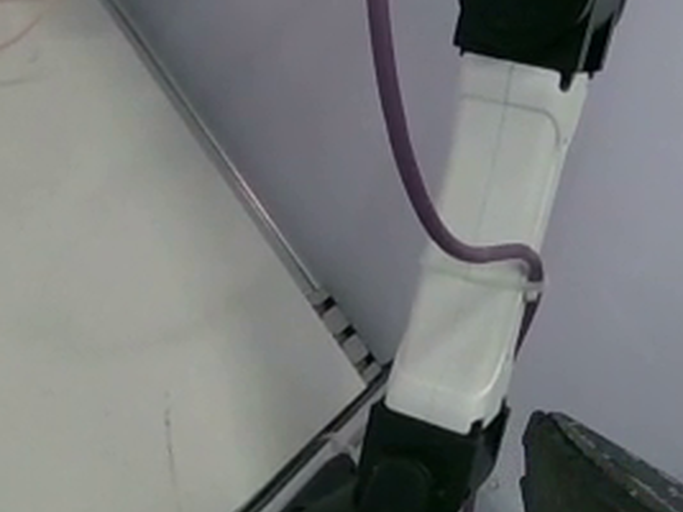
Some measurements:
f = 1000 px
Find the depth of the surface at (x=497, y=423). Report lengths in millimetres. 543
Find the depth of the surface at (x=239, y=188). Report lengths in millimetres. 819
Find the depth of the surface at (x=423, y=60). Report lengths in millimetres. 812
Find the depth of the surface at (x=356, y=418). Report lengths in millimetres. 770
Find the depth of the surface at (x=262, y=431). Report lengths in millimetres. 667
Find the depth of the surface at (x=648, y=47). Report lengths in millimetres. 748
